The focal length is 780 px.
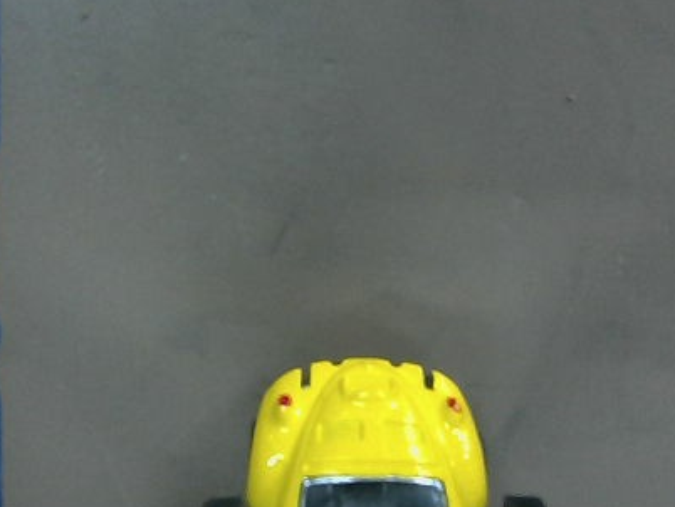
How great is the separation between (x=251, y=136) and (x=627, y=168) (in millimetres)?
79

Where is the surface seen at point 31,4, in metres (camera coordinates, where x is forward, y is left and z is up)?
(0.158, 0.063, 0.051)

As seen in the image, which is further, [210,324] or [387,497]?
[210,324]

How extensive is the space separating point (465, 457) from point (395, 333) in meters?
0.030

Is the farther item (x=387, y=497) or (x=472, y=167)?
(x=472, y=167)

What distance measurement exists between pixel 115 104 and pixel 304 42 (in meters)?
0.041

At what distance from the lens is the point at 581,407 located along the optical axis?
6.66 inches

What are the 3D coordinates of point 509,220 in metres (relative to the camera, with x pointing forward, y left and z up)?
(0.165, -0.036, 0.007)

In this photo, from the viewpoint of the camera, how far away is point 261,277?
165 millimetres

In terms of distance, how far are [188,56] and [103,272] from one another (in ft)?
0.161

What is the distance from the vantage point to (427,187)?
164mm

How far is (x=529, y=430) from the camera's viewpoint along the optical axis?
0.556 ft

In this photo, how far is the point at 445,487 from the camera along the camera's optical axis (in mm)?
142

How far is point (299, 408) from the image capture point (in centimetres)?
15.4

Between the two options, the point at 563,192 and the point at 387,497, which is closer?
the point at 387,497

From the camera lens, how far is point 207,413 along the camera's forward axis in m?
0.168

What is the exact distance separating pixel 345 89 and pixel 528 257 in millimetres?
52

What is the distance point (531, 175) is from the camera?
164mm

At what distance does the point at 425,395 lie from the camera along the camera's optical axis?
6.13 inches

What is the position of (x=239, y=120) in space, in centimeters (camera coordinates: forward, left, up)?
(16.1, 2.0, 2.8)
